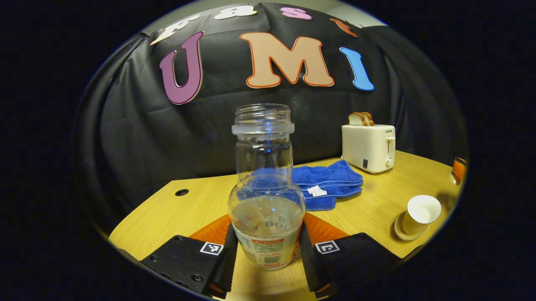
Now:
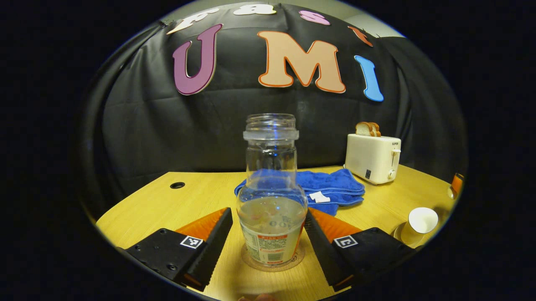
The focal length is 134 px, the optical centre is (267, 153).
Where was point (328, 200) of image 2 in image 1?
[325, 193]
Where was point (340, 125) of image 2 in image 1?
[333, 118]
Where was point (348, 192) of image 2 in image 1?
[346, 184]
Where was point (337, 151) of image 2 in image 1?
[333, 144]
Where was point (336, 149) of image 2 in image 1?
[331, 142]
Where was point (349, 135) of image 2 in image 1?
[343, 127]
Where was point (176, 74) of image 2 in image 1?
[165, 84]
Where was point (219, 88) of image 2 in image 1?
[209, 94]
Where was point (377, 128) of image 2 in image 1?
[369, 118]
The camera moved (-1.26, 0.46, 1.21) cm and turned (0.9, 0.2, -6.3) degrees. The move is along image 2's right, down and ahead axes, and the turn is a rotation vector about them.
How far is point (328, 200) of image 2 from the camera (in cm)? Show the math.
In image 1: (325, 193)
Lens distortion: too large to triangulate
Estimated depth ≈ 24.0 cm
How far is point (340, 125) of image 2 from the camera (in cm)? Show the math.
In image 1: (333, 118)
Lens distortion: too large to triangulate
Estimated depth ≈ 44.0 cm
